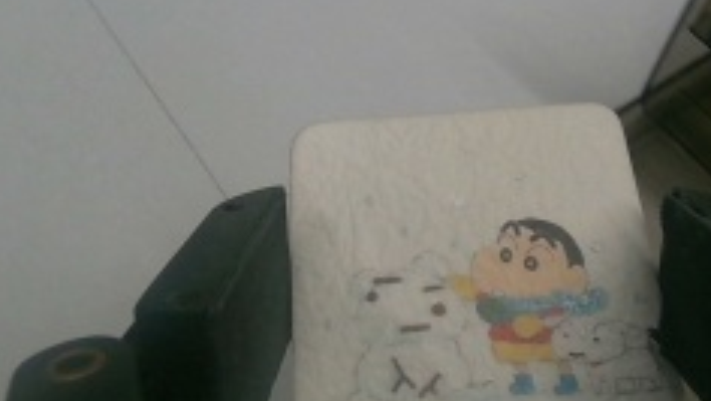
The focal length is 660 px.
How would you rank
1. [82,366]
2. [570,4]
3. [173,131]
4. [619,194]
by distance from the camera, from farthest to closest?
[570,4] > [173,131] > [619,194] > [82,366]

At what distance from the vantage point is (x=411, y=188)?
3.60 inches

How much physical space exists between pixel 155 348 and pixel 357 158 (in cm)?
3.9

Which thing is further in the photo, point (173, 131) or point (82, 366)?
point (173, 131)

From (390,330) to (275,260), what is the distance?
0.02 metres

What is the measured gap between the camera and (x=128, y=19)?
23.6cm

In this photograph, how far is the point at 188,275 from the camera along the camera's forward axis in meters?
0.07

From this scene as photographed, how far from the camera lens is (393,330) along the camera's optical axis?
8.4 cm

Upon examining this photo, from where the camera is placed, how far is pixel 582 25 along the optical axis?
0.23m

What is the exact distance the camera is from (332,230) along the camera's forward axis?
0.296 feet

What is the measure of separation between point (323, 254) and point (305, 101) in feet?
0.44

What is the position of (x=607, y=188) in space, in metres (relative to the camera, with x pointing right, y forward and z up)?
(0.035, 0.089, 0.002)

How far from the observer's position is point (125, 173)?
0.20 metres

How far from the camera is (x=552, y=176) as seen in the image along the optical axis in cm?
9.0

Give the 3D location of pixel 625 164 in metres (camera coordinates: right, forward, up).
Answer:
(0.039, 0.091, 0.005)

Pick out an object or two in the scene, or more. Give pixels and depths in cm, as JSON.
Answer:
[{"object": "white square card", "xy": [480, 281], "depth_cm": 8.5}]

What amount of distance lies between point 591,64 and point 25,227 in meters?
0.19

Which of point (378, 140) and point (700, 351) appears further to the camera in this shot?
point (378, 140)
